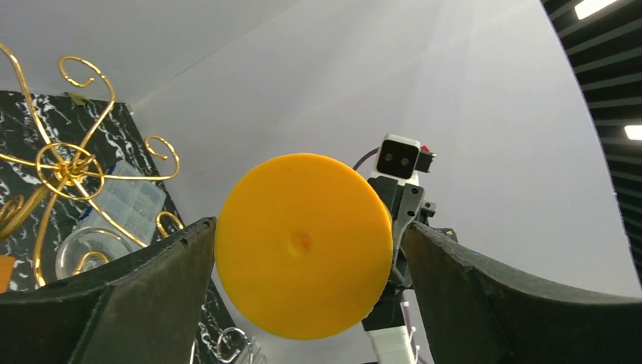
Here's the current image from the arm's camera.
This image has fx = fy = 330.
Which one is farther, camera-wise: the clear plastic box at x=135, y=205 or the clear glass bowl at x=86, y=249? the clear plastic box
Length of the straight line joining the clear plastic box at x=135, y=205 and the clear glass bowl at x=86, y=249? 13.8 cm
